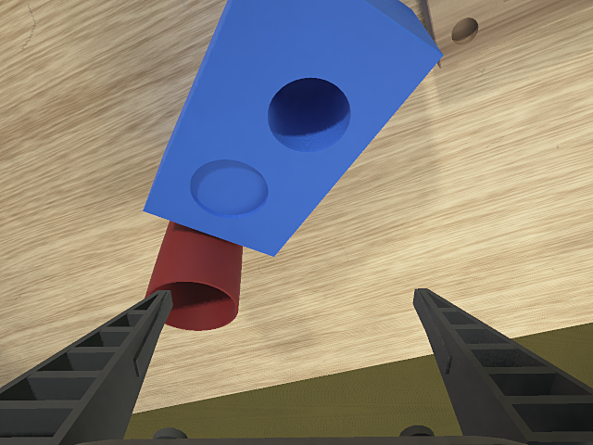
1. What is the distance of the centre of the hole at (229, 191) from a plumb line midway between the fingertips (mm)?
40
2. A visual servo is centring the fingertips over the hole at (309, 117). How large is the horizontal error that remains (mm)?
16
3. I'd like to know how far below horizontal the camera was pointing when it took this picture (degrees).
45
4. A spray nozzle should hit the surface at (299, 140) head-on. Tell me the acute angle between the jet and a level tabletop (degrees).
0
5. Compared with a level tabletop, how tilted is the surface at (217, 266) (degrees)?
89
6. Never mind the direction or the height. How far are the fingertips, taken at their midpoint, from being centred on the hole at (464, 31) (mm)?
86
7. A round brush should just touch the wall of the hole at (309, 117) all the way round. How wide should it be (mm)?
35
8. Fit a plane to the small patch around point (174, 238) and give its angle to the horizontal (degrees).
88
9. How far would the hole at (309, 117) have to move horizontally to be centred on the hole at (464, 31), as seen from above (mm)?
74
